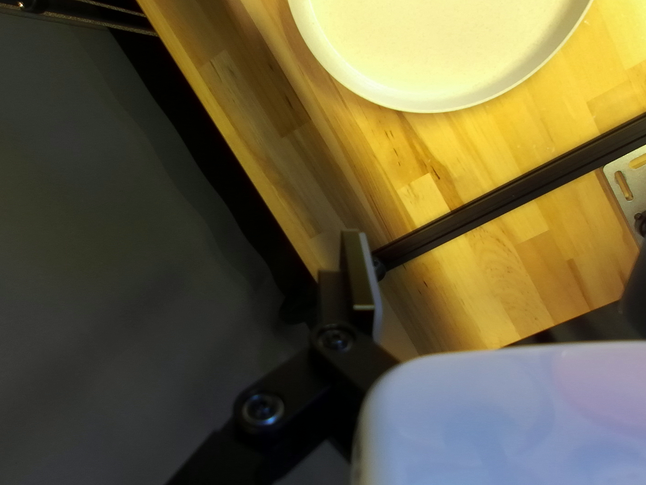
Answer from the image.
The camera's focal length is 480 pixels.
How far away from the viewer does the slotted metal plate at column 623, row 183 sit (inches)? 17.3
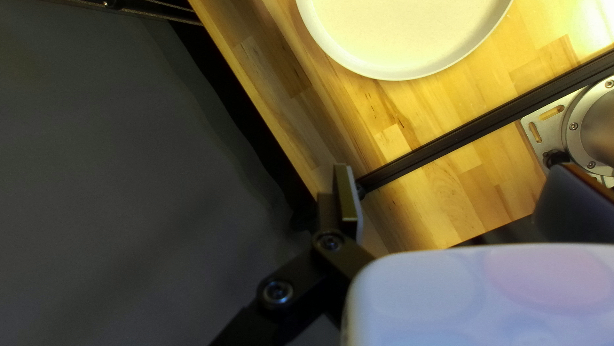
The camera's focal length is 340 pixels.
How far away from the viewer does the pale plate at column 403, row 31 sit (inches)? 16.1
